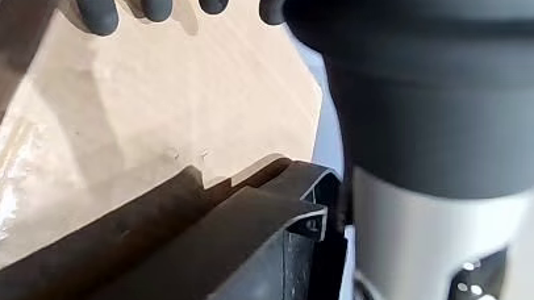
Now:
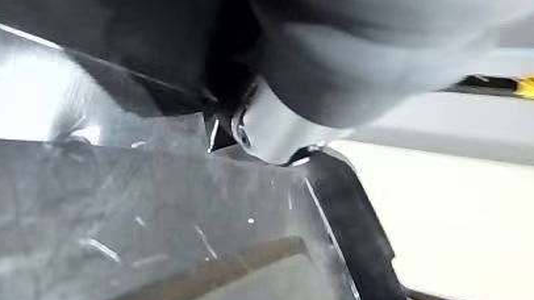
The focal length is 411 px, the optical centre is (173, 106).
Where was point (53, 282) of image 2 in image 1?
out of view
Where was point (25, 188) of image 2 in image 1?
out of view
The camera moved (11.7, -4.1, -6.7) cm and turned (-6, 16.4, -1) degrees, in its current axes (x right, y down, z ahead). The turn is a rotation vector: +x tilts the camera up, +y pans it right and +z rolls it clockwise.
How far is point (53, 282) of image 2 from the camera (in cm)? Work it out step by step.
Same point in image 1: out of view, so can't triangulate
Depth ≈ 13.2 cm
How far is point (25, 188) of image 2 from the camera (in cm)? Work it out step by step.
Same point in image 1: out of view, so can't triangulate
Depth ≈ 14.5 cm
